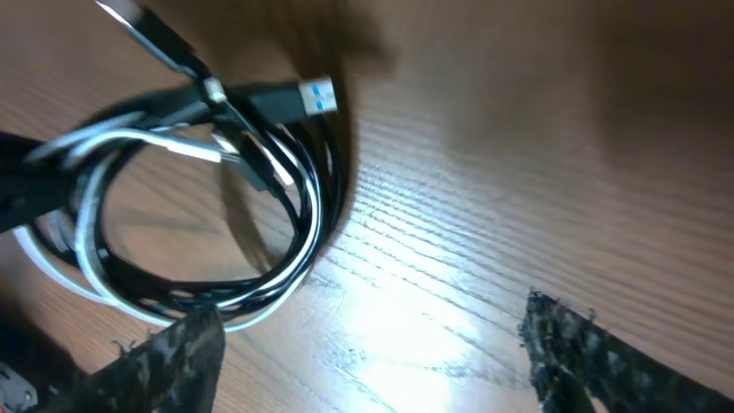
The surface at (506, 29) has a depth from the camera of 5.6 inches.
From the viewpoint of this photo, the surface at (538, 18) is 5.4 inches away.
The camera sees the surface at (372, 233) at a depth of 7.2 inches.
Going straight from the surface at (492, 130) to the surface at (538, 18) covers 1.7 inches.
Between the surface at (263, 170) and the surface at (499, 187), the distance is 3.9 inches.
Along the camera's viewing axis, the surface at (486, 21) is 5.6 inches out.
